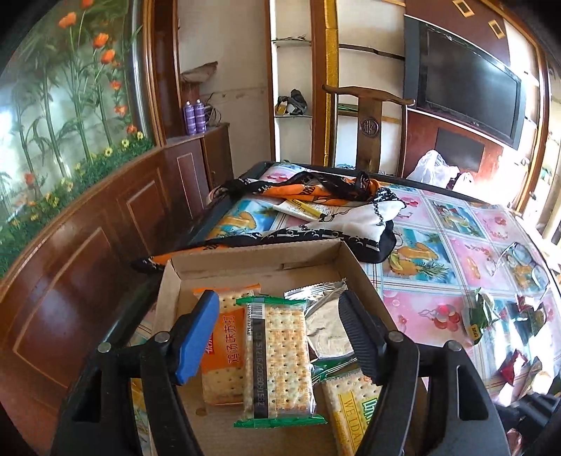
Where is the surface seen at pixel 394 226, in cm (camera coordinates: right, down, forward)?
(20.2, -1.8, 33.9)

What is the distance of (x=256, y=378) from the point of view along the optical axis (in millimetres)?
122

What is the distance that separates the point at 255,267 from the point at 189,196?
1.201 metres

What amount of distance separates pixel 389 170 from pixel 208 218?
4.776 feet

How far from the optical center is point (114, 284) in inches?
29.93

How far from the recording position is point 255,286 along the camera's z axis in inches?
8.67

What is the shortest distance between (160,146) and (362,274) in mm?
1213

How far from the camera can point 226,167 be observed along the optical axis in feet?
4.982

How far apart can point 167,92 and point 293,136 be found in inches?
35.71

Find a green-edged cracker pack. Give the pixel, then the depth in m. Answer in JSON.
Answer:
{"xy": [277, 361], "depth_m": 0.134}

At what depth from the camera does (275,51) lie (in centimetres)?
95.0

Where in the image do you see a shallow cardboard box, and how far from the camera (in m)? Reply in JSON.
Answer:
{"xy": [252, 258], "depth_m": 0.238}

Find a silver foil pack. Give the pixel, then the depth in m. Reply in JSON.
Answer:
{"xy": [326, 326], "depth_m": 0.173}

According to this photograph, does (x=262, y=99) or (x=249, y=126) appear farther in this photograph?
(x=249, y=126)

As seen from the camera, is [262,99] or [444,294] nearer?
[444,294]

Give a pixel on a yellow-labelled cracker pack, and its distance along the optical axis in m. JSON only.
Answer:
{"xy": [354, 403], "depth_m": 0.120}

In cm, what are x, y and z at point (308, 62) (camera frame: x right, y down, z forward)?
(18.1, -109.0, 102.4)

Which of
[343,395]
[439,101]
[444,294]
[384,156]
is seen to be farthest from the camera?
[384,156]

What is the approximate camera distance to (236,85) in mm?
1235

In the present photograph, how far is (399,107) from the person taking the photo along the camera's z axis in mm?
1101

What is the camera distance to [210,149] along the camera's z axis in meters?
1.258

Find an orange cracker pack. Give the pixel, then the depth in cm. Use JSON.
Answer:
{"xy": [224, 351], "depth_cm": 15.5}

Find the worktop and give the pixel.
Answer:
(466, 246)
